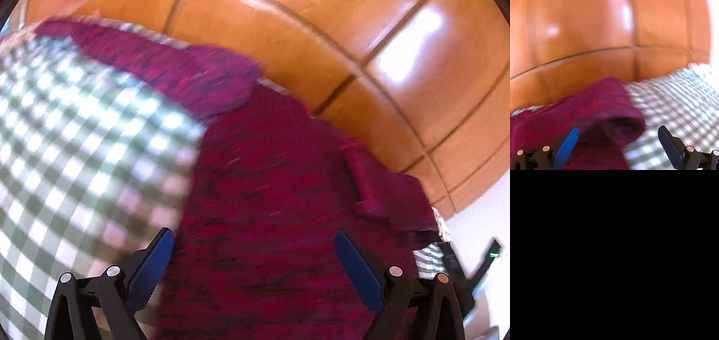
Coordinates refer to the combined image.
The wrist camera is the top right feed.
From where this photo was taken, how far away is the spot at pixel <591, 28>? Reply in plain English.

It's 34.9 cm away.

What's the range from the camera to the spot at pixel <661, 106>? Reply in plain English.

Approximately 27.4 cm.

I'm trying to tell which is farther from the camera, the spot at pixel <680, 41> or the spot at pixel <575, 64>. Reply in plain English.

The spot at pixel <680, 41>, it's more distant.

